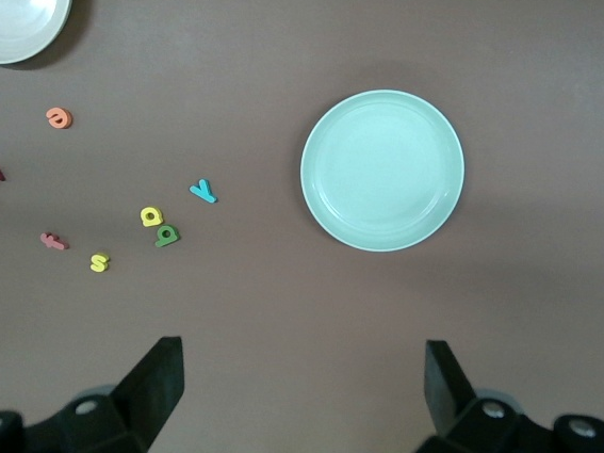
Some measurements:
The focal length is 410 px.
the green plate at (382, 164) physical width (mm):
199
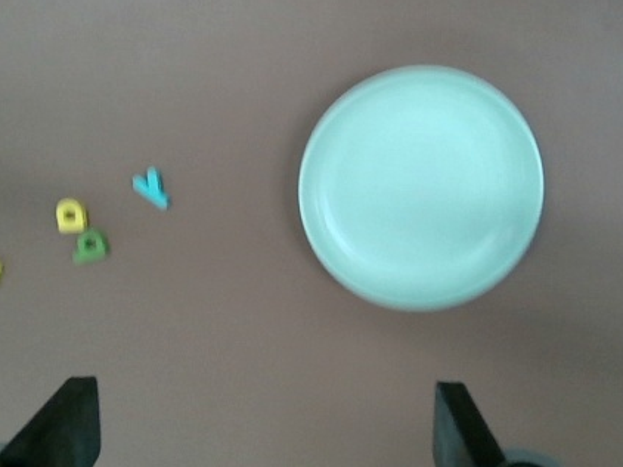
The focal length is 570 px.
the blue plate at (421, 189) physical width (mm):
197
